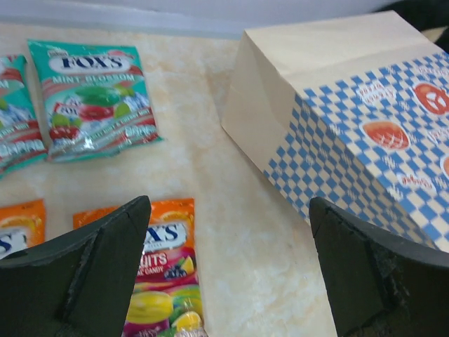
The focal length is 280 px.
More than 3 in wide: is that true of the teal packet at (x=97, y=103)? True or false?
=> true
